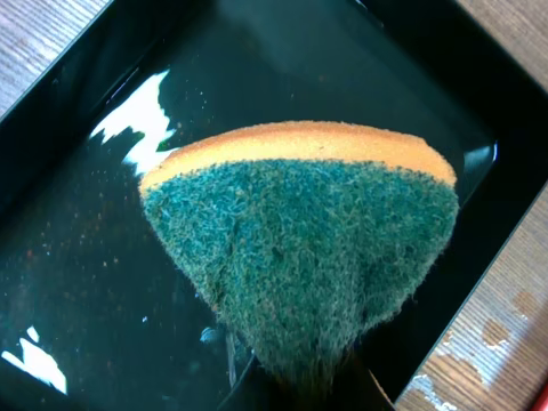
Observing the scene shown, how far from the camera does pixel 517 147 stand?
0.182 metres

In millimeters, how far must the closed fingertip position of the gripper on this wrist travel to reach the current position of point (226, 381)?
108

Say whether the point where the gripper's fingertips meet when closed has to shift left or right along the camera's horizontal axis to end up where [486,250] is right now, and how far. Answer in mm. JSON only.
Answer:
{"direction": "right", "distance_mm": 89}

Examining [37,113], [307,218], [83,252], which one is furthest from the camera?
[83,252]

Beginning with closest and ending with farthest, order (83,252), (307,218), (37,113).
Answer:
(307,218), (37,113), (83,252)

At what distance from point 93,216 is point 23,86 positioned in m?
0.066

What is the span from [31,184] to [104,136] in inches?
1.46

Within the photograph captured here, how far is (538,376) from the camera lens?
0.665 ft

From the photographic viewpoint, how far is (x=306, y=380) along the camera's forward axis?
6.3cm

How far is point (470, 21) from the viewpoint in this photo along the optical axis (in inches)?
6.06

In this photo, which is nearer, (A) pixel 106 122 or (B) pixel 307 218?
(B) pixel 307 218

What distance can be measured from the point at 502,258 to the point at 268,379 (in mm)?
191

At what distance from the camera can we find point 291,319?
6.4cm

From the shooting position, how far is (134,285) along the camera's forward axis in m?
0.179

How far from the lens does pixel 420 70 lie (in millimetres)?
193

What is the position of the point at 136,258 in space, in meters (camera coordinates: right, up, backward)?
(-0.064, -0.025, -0.180)

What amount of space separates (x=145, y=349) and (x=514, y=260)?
8.03 inches

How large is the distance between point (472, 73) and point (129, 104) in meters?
0.166

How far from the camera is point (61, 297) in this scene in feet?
0.579

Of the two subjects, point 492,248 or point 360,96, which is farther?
point 360,96

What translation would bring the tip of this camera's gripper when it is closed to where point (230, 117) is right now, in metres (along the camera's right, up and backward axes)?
(-0.029, 0.077, -0.089)

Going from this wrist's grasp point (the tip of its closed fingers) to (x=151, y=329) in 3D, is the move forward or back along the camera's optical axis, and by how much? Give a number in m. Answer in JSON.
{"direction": "forward", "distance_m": 0.086}

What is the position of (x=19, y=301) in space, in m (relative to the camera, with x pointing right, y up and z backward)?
(-0.112, -0.043, -0.175)

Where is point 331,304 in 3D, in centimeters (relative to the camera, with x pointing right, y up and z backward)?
(1.0, -1.7, -6.3)

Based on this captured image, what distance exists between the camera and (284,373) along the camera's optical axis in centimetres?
6.4
